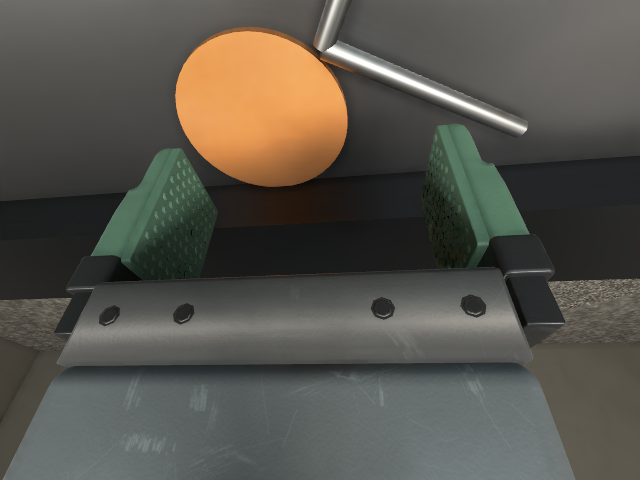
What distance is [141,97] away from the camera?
170 mm

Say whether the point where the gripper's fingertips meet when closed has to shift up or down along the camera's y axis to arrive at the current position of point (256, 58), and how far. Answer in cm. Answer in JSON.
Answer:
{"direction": "up", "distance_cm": 5.9}

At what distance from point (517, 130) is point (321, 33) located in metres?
0.119

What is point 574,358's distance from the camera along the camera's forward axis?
2.842 metres

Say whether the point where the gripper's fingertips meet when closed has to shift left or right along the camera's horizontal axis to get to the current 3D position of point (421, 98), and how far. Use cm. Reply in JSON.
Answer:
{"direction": "right", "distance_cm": 5.6}

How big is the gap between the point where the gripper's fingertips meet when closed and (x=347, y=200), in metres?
0.075

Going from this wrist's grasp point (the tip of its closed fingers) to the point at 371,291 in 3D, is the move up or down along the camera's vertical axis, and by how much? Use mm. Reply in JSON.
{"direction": "down", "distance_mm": 38}

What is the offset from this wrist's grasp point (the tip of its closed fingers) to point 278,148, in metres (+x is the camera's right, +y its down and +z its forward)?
(-0.021, -0.029, 0.060)

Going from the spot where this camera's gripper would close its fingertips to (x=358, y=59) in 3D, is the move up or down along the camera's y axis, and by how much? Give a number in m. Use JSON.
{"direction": "up", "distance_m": 0.057}

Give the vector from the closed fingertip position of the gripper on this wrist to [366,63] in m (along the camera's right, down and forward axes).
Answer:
(0.026, -0.056, 0.016)

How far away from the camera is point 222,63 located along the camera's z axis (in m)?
0.149

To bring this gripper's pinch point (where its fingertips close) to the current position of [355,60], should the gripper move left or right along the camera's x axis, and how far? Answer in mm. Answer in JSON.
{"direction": "right", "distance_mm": 21}

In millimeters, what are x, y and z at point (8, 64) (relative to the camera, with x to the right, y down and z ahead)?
(-159, -90, 157)

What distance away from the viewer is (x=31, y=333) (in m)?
3.015

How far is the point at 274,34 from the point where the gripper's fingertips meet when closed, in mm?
69

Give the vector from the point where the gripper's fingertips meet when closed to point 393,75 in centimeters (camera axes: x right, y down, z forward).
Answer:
(3.9, -5.2, 2.0)

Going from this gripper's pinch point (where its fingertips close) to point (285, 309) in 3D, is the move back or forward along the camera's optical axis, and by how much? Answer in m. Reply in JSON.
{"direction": "back", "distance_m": 0.063}

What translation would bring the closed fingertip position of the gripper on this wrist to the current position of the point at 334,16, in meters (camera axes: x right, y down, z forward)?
(0.010, -0.067, 0.001)
